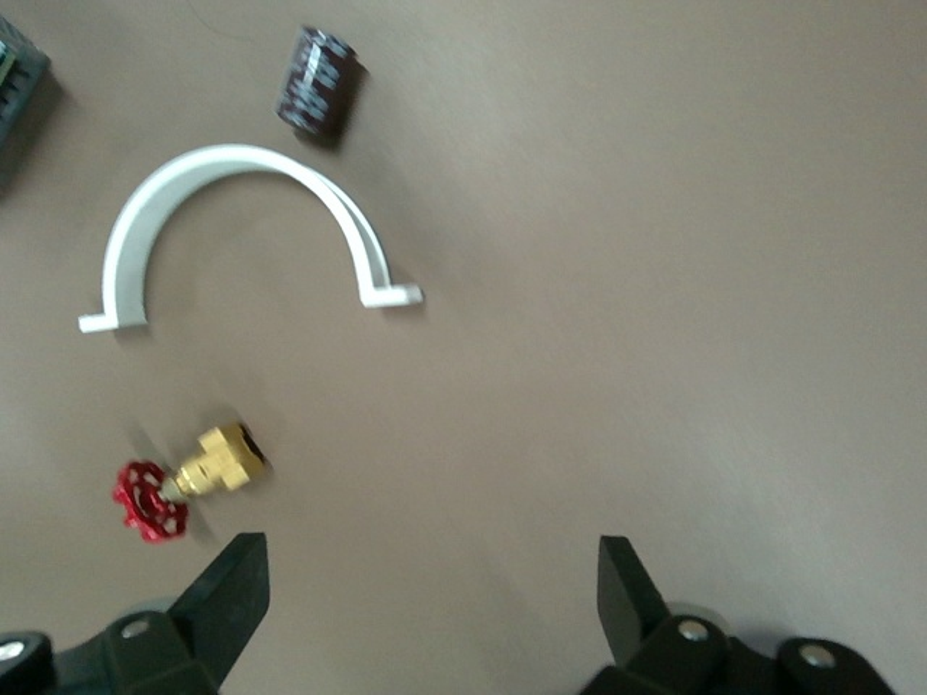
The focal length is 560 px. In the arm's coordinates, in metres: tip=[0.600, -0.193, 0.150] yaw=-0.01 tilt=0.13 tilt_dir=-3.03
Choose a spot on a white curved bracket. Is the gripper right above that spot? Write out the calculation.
White curved bracket: pixel (184, 174)
Spot straight below the gripper: (486, 434)
Error right in the picture ≈ -0.163 m
Error up in the picture ≈ 0.147 m
Picture right, in the arm's axes = (cos(yaw), sin(yaw)) = (cos(-0.01), sin(-0.01)) = (1.000, -0.010)
Picture up, in the arm's axes = (-sin(yaw), cos(yaw)) = (0.010, 1.000)
Move = error right × picture right + error up × picture up = -0.163 × (1.000, -0.010) + 0.147 × (0.010, 1.000) = (-0.162, 0.149) m
Goal = tip + move = (0.600, -0.193) + (-0.162, 0.149) = (0.438, -0.044) m
Length of the move = √((-0.162)² + 0.149²) = 0.220 m
Lined up (within 0.02 m)? 0.220 ≥ 0.02, so no
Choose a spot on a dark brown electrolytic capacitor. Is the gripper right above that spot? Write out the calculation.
Dark brown electrolytic capacitor: pixel (323, 76)
Spot straight below the gripper: (486, 434)
Error right in the picture ≈ -0.078 m
Error up in the picture ≈ 0.190 m
Picture right, in the arm's axes = (cos(yaw), sin(yaw)) = (cos(-0.01), sin(-0.01)) = (1.000, -0.010)
Picture up, in the arm's axes = (-sin(yaw), cos(yaw)) = (0.010, 1.000)
Move = error right × picture right + error up × picture up = -0.078 × (1.000, -0.010) + 0.190 × (0.010, 1.000) = (-0.076, 0.191) m
Goal = tip + move = (0.600, -0.193) + (-0.076, 0.191) = (0.524, -0.002) m
Length of the move = √((-0.076)² + 0.191²) = 0.206 m
Lined up (within 0.02 m)? 0.206 ≥ 0.02, so no
